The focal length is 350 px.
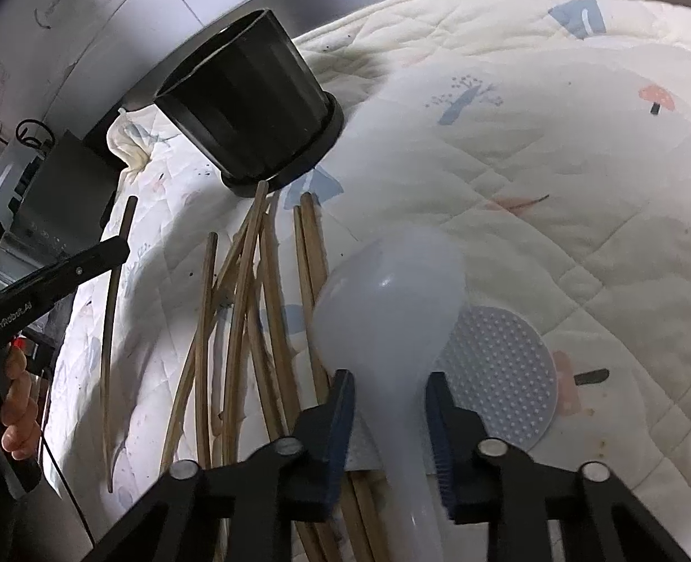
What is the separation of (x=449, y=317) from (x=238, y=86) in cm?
17.7

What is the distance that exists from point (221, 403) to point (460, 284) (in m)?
0.14

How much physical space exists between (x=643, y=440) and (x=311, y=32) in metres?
0.39

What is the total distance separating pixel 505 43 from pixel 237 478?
0.31m

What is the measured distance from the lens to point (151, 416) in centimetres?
20.8

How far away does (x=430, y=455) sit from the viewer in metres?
0.12

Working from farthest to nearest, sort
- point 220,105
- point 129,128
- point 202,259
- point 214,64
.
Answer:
point 129,128
point 202,259
point 220,105
point 214,64

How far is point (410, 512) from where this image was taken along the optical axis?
0.362 ft

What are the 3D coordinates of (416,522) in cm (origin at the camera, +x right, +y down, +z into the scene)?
(2.5, 9.3, 10.8)

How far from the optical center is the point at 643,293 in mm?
104

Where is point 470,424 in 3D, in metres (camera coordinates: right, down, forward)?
(0.033, 0.039, 0.084)

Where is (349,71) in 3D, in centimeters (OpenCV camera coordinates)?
(-0.1, -19.8, 28.6)

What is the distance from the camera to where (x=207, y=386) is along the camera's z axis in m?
0.18

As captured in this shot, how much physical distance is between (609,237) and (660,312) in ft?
0.14

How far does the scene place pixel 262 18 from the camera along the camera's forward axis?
0.544 feet

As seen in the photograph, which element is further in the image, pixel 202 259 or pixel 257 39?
pixel 202 259

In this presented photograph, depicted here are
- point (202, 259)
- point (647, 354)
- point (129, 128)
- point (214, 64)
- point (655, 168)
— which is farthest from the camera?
point (129, 128)

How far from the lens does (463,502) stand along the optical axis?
0.197 ft

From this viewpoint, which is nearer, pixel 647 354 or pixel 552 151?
pixel 647 354

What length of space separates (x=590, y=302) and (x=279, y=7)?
35.2 centimetres

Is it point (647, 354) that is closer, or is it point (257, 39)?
point (647, 354)

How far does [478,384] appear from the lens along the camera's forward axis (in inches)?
4.79

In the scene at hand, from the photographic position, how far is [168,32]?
0.994ft
